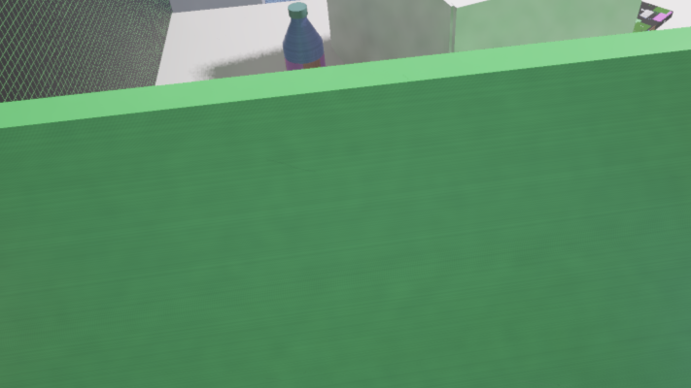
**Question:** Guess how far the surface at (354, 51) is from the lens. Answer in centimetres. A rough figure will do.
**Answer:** ~106 cm.

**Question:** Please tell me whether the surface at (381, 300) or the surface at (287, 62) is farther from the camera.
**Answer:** The surface at (287, 62).

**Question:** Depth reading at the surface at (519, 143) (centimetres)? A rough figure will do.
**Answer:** ~30 cm.

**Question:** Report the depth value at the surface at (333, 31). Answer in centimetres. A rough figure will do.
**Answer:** ~115 cm.

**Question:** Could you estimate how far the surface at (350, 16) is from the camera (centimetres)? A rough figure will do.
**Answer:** ~102 cm.

